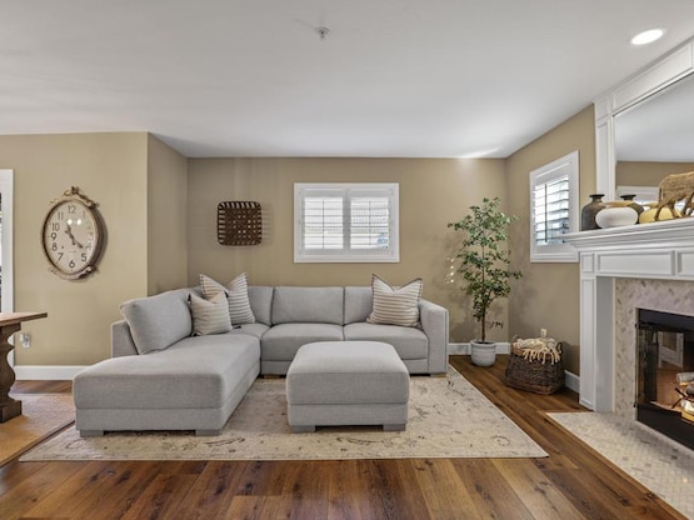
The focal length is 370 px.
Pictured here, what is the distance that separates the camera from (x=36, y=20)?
2027mm

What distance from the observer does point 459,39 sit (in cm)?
223

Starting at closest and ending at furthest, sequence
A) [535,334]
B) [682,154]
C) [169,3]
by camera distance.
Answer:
[169,3], [682,154], [535,334]

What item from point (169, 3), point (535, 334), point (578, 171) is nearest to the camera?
point (169, 3)

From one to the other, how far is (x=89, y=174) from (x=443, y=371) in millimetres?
4123

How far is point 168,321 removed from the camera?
3141 millimetres

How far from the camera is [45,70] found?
257cm

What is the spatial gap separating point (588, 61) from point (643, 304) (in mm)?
1714

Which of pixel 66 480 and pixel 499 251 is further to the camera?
pixel 499 251

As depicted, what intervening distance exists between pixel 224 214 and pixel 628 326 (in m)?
4.26

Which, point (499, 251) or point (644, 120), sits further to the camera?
point (499, 251)

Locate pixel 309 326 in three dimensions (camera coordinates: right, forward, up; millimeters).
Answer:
(-410, 4066, -729)

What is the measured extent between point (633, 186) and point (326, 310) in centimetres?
305

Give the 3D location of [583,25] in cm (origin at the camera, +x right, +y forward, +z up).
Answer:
(132, 211, 131)

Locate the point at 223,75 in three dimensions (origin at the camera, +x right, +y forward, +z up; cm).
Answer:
(-88, 266, 131)

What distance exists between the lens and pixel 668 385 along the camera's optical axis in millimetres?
2498

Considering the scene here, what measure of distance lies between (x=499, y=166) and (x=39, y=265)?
17.5 ft

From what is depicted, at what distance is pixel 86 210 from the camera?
12.2 feet

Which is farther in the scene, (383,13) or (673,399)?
(673,399)

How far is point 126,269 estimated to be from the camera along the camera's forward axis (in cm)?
373

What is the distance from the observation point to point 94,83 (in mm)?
2748

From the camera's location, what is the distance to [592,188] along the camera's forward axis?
10.3 ft

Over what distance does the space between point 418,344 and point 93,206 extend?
3.55 m
